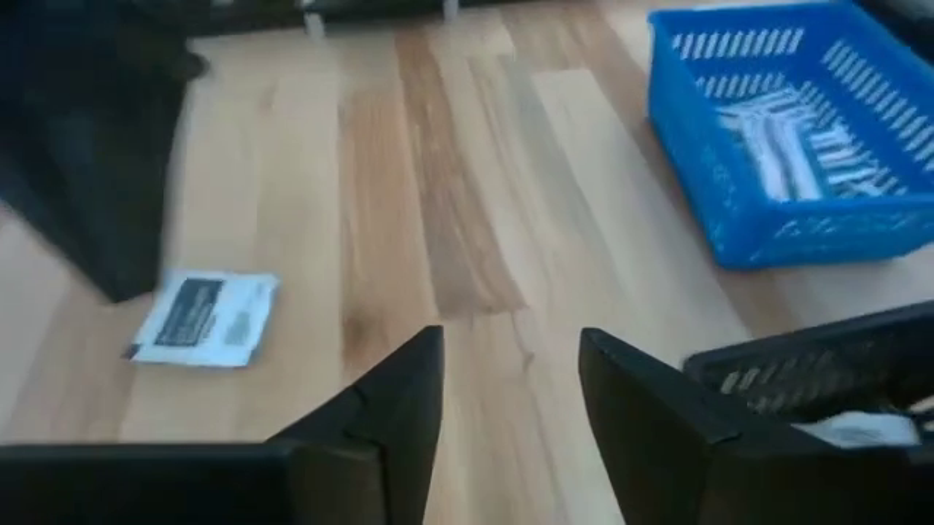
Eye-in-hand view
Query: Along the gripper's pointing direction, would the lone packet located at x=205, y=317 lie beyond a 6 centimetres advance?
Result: yes
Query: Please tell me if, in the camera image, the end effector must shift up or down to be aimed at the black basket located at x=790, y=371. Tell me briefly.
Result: Down from the camera's view.
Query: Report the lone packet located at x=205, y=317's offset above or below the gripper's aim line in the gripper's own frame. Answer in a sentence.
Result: Move 4.2 centimetres down.
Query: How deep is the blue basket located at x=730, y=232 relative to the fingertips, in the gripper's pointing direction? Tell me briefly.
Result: Approx. 10.3 centimetres.
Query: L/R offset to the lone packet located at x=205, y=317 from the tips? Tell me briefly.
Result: 13.0 centimetres left, more or less.
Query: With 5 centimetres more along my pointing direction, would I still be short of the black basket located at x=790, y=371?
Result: no
